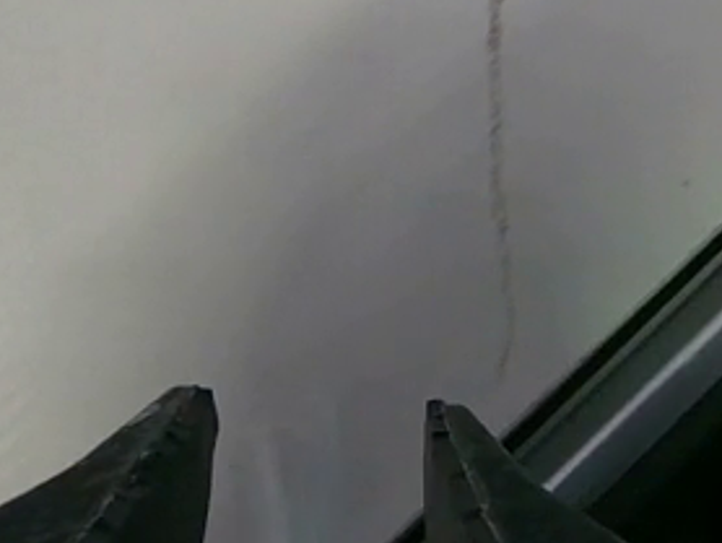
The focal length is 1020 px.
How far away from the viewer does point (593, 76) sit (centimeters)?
About 18.8 centimeters from the camera.
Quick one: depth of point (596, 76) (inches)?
It's roughly 7.4 inches from the lens.
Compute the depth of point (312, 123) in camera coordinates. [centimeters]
Close to 17.5 centimeters.
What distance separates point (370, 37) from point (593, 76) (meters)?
About 0.043 meters.
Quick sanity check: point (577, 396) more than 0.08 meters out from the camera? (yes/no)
Yes.
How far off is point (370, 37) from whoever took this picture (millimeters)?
Around 177 millimeters.
